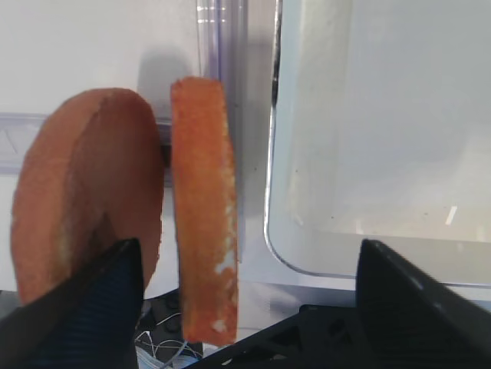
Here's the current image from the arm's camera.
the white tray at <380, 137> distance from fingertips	9.8 centimeters
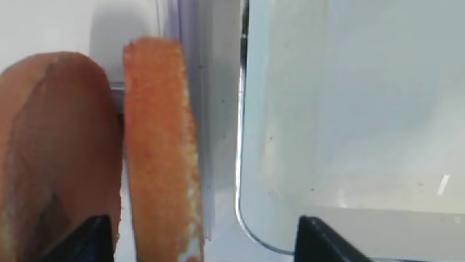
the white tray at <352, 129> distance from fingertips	9.4 centimeters
